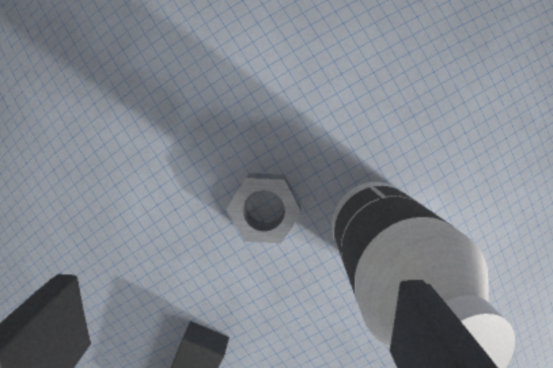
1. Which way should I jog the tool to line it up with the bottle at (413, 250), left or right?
Right
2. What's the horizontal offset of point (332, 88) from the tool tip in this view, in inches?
2 in right
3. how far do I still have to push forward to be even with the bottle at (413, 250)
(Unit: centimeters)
3 cm
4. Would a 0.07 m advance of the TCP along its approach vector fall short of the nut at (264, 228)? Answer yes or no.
Yes
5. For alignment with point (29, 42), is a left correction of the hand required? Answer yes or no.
Yes
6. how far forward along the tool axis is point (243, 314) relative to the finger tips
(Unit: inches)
6 in
